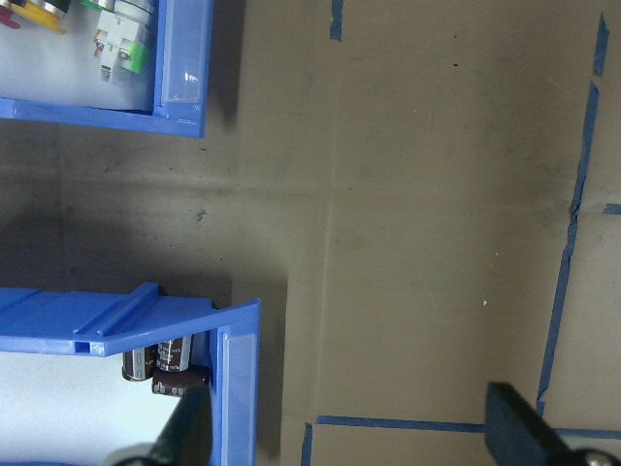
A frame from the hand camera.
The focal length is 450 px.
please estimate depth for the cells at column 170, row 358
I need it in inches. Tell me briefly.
Depth: 15.6 inches.
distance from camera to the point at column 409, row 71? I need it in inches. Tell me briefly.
The camera is 15.9 inches from the point at column 409, row 71.
